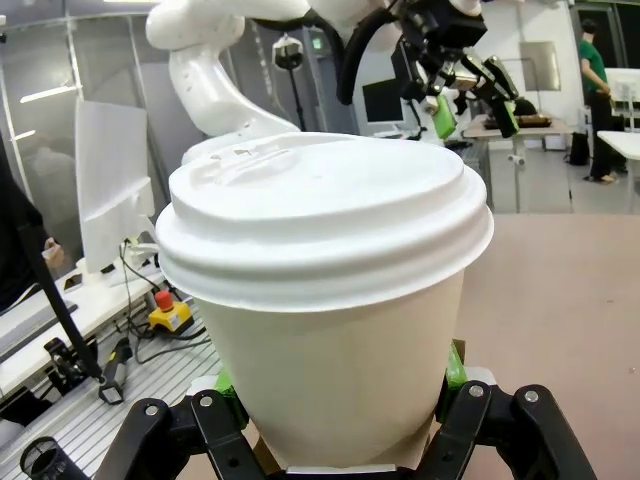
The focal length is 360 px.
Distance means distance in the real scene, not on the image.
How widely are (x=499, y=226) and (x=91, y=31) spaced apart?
310.2 cm

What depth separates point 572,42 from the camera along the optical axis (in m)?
4.041

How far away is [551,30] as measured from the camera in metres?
4.134

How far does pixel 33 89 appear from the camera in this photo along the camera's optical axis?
182.3 centimetres

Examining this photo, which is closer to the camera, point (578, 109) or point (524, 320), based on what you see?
point (524, 320)

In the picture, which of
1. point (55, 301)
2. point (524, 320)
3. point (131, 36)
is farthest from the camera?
point (131, 36)

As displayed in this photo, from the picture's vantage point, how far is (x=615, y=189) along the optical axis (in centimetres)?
282.4

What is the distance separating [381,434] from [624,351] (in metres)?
0.358

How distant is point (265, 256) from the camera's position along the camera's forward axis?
2.42 inches

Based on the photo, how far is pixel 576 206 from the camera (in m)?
2.671

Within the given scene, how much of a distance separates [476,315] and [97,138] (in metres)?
0.818

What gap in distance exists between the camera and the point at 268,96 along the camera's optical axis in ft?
13.151

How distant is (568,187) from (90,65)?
4.578 metres

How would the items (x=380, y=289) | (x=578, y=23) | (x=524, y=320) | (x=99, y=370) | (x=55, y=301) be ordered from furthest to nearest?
(x=578, y=23), (x=99, y=370), (x=55, y=301), (x=524, y=320), (x=380, y=289)

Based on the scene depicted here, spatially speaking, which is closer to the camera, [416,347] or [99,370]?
[416,347]

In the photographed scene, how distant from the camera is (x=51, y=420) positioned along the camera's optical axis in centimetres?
54.7

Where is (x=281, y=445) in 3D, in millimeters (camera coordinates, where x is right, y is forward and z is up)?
(-12, 100, -60)

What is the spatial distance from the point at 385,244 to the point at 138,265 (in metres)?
1.054

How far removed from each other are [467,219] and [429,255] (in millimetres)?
12

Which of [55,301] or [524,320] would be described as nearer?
[524,320]

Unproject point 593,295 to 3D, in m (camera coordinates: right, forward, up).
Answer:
(0.352, 0.373, -0.061)

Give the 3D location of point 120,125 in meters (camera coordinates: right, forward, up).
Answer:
(-0.547, 0.851, 0.335)

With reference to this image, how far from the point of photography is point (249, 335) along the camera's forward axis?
0.069 meters
